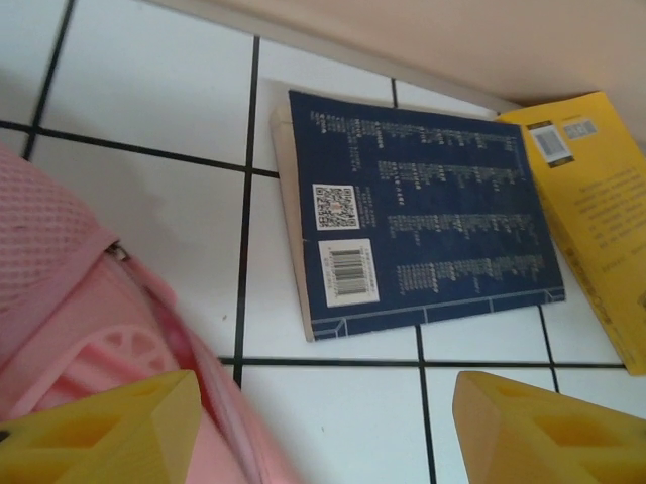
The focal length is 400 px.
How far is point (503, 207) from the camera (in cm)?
26.1
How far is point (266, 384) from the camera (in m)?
0.182
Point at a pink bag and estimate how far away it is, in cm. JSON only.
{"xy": [91, 325], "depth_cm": 12.6}
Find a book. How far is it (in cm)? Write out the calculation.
Position in the image: (418, 227)
Edges: (401, 110), (435, 321)
Size in pixels = sqrt((435 - 401)^2 + (321 - 110)^2) = 214 px
Actual size ≈ 12.9 cm
Distance from the camera = focal length * actual size / size in pixels = 400 * 12.9 / 214 = 24.1 cm
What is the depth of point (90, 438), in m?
0.074
